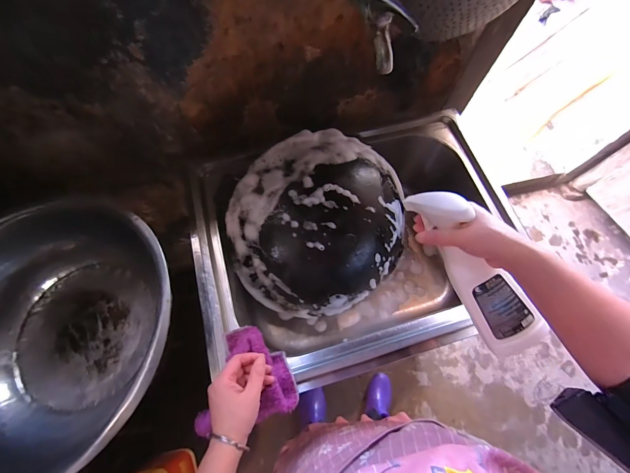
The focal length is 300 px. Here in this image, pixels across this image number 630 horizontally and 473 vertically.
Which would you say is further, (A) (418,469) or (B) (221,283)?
(B) (221,283)

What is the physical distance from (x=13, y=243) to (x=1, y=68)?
28.2 centimetres

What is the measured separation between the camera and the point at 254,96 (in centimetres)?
55.3

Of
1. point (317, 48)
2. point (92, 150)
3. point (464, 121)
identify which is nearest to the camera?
point (317, 48)

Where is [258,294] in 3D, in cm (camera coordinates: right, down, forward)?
(-11.4, 11.8, 61.4)

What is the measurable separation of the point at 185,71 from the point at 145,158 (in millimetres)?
207

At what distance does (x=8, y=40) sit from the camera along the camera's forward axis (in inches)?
14.69

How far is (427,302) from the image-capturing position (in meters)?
0.73

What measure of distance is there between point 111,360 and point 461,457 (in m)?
0.54

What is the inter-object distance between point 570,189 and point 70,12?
1.91 metres

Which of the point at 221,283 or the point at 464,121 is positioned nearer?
the point at 221,283

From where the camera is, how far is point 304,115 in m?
0.63

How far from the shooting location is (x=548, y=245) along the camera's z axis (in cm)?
145.9

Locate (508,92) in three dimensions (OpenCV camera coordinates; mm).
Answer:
(1245, -929, 1949)

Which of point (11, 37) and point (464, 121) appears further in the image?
point (464, 121)

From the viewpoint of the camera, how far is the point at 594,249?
4.631 feet

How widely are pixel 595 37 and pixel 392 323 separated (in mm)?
1756

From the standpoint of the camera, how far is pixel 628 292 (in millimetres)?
1357

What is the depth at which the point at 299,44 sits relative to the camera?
48.5 centimetres

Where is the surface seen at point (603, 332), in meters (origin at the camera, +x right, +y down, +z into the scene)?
(0.258, 0.086, 0.270)

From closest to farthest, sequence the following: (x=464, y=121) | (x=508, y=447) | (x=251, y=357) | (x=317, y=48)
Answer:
(x=251, y=357)
(x=317, y=48)
(x=508, y=447)
(x=464, y=121)

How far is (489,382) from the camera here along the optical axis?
1184 millimetres

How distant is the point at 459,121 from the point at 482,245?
7.341 ft
